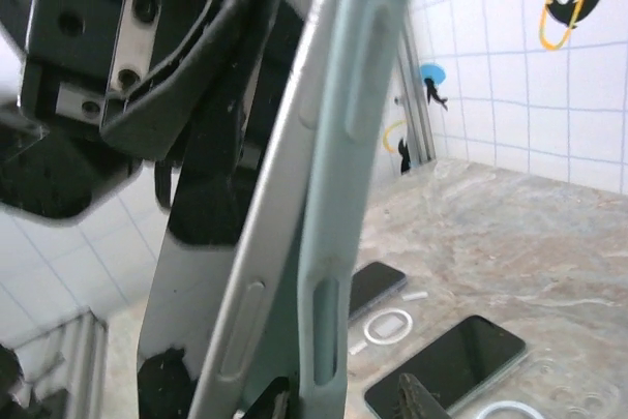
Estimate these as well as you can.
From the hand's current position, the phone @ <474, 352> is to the right.
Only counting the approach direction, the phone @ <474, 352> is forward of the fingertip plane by 22.5 centimetres.
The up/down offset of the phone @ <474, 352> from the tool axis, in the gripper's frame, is 17.6 centimetres down.
